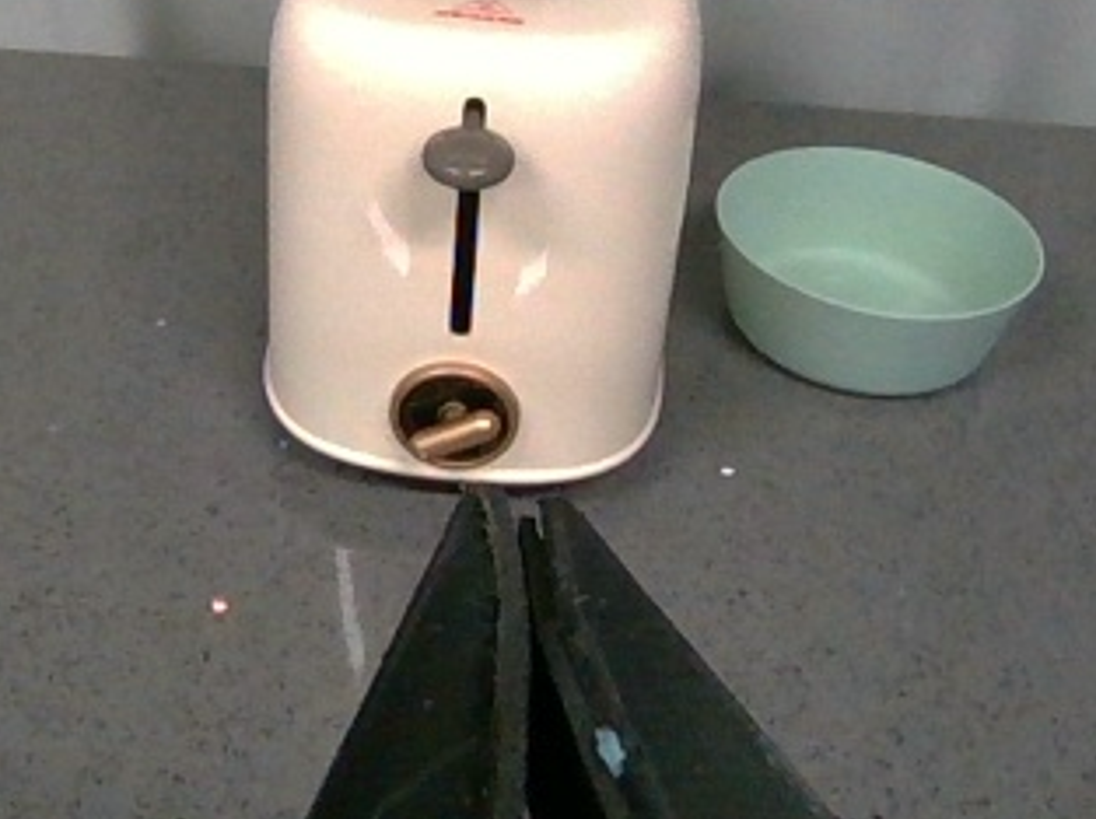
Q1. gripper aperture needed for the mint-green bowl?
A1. 11.4 cm

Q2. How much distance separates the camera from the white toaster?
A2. 36.5 cm

